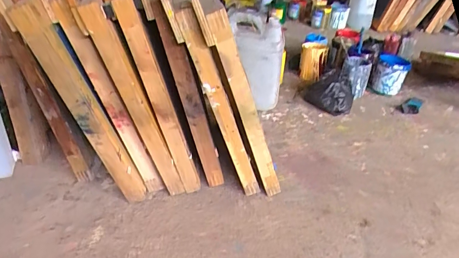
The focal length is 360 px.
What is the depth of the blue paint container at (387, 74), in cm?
141.6
